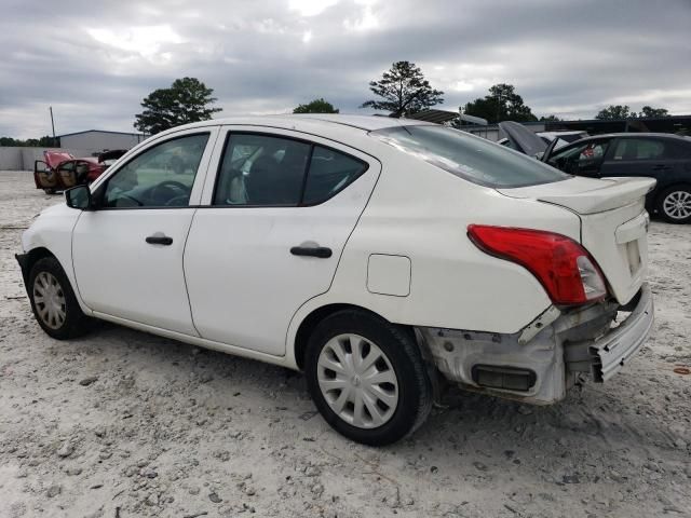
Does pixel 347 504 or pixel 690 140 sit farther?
pixel 690 140

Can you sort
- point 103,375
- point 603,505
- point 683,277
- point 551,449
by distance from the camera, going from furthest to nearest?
point 683,277, point 103,375, point 551,449, point 603,505

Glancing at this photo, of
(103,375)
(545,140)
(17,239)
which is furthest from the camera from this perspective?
(545,140)

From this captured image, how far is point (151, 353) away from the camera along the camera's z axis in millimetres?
4000

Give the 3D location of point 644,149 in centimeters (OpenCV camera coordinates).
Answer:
(503, -185, 941)

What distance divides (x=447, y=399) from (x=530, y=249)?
1.27 meters

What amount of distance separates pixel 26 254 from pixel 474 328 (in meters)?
3.59

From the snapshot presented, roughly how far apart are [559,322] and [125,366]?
2841 mm

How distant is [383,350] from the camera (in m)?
2.53

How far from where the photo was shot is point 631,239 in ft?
8.20

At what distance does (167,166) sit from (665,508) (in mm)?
3182

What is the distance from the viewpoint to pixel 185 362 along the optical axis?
3844 mm

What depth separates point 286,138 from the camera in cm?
297

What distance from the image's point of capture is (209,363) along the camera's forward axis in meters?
3.82

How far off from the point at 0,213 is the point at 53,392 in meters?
11.2

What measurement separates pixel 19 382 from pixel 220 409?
143cm

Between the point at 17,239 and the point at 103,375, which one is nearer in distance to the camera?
the point at 103,375

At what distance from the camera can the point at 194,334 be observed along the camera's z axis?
3279 millimetres

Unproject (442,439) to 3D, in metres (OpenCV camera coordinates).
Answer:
(0.49, 0.92, 2.84)

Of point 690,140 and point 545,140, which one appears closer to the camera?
point 690,140

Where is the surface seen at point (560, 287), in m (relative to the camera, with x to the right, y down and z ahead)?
(0.83, 0.11, 2.14)

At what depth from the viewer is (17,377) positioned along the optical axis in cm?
364

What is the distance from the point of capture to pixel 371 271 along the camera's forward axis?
8.16 feet
